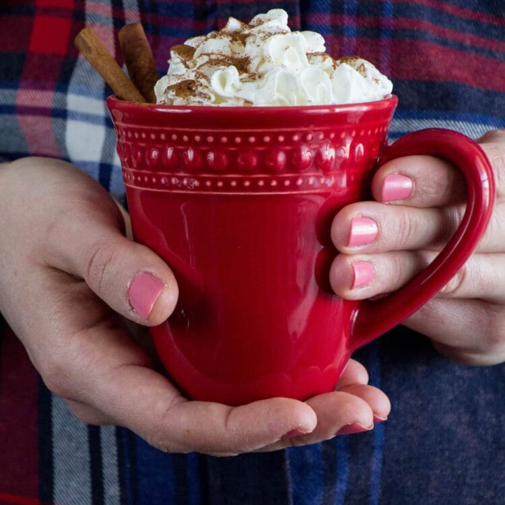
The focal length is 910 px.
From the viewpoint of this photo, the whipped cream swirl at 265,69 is 0.32 metres away.
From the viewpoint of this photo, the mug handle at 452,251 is 0.31 metres away.
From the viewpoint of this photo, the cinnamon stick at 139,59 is 0.36 metres away.
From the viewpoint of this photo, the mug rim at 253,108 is 0.28 metres away.
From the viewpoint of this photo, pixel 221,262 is 0.31 metres away.
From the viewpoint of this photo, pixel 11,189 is 0.40 metres away.
